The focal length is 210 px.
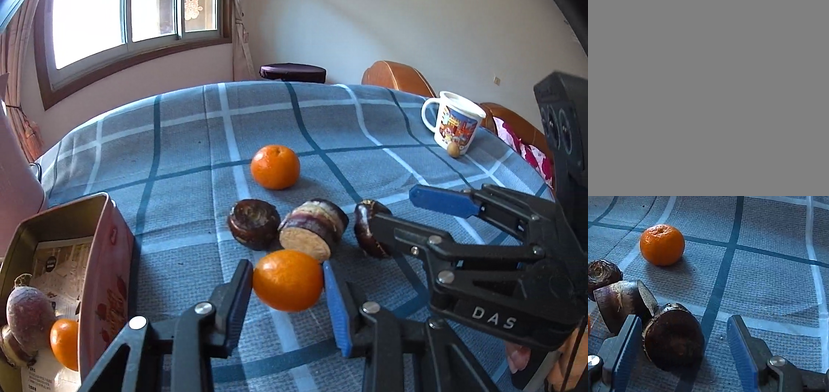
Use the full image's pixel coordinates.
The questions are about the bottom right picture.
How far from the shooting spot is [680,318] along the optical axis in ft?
0.444

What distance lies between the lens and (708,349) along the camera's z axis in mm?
157

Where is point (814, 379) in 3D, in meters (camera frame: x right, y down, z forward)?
(0.043, 0.035, 0.073)

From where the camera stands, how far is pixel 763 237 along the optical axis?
0.867 feet

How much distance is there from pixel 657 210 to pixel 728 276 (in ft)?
0.545

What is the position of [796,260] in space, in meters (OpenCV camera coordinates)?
(0.107, -0.038, 0.237)

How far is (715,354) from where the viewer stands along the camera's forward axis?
6.08 inches

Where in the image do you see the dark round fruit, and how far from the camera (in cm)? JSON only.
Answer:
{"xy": [674, 340], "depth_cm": 13.2}

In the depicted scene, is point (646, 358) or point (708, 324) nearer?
point (646, 358)

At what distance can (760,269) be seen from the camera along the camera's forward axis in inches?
8.65

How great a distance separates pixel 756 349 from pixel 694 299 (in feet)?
0.354

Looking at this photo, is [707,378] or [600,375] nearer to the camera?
[600,375]

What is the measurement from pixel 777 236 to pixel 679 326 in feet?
0.651

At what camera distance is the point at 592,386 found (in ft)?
0.217

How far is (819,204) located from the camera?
10.14 inches

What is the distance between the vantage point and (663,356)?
5.14 inches

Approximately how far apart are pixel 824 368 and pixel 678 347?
0.116 metres

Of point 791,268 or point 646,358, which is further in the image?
point 791,268
